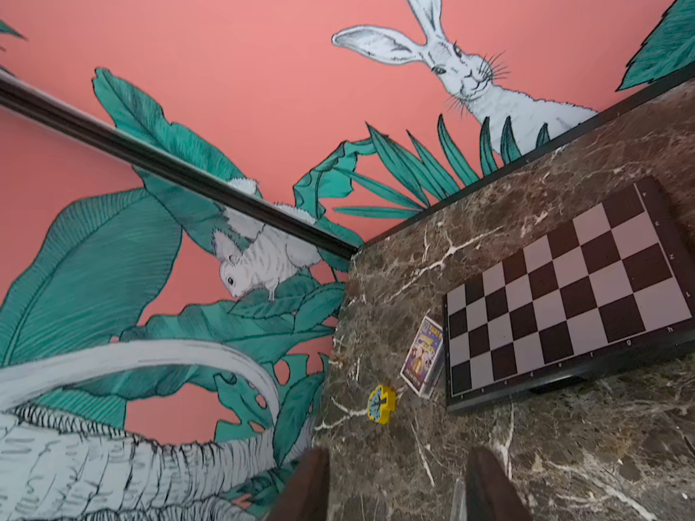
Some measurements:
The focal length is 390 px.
Question: So is the chessboard @ [596, 302] left of the fingers, or right of them? Return JSON.
Answer: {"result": "right"}

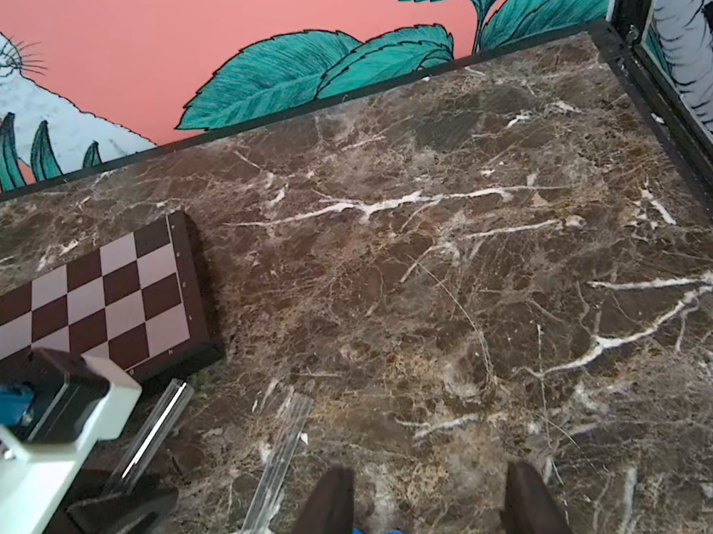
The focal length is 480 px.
Question: So is the marble @ [468, 258] left of the fingers, or right of them? Return JSON.
Answer: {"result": "right"}

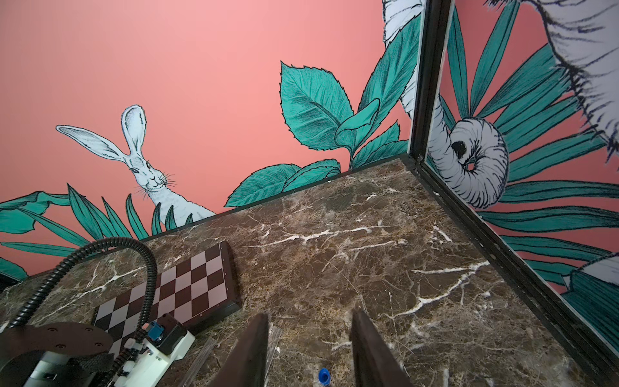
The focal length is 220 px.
Question: So is the blue stopper @ [323, 375] left of the fingers, or right of them? Return JSON.
Answer: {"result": "right"}

